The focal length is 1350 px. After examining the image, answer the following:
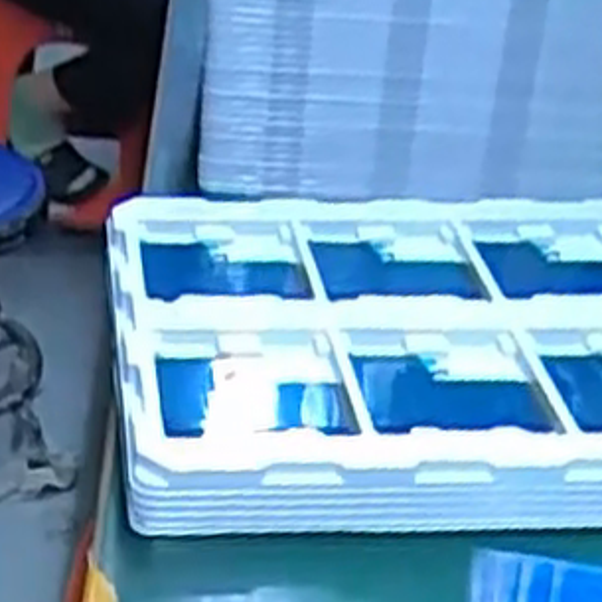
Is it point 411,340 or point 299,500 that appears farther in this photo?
point 411,340

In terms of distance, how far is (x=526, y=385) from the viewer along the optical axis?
27.49 inches

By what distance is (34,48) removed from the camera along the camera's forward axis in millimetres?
2108

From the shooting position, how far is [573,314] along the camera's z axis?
737mm

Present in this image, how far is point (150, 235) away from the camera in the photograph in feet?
2.654

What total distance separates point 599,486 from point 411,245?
228mm

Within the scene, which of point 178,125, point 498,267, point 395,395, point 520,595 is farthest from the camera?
point 178,125

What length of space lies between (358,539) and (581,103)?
36.1 centimetres

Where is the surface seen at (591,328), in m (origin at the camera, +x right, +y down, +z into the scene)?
(0.151, 0.015, 0.726)

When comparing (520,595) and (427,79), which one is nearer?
(520,595)

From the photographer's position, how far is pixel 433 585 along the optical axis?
60.1cm

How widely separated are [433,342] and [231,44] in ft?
0.861

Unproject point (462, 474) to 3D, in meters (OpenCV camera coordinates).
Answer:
(0.074, 0.080, 0.625)

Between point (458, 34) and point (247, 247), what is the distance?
0.181 meters

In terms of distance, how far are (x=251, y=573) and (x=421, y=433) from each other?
0.104m

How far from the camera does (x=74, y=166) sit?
2.187 meters

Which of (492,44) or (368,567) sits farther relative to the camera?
(492,44)

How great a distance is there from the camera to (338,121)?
883 millimetres

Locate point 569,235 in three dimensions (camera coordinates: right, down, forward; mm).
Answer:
(158, -38, 822)

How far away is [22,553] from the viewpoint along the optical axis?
1.733 metres

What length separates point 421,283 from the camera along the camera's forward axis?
77.4cm

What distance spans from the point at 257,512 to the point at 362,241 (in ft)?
0.794

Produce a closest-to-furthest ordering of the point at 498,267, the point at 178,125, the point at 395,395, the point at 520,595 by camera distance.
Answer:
the point at 520,595, the point at 395,395, the point at 498,267, the point at 178,125
